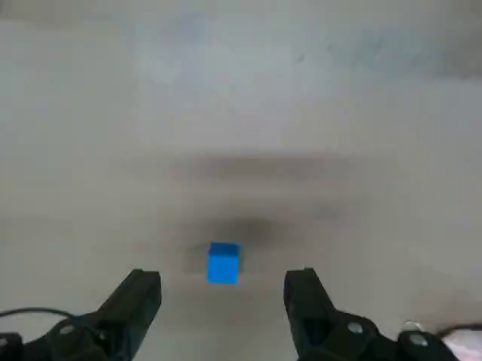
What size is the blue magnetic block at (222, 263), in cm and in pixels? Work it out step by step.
Real size ≈ 5.1 cm
Edges: (221, 282), (224, 241)
Size in the image = √((224 − 221)² + (282 − 241)²) = 41 px
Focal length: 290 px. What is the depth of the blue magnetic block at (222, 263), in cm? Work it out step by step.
Depth = focal length × real size ÷ size in the image = 290 × 5.1 ÷ 41 = 36.1 cm
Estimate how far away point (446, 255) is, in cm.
36.9
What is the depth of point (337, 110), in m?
0.33
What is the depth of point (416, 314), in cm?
38.9
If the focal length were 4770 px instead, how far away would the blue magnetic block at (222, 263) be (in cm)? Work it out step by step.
Depth = focal length × real size ÷ size in the image = 4770 × 5.1 ÷ 41 = 593.3 cm
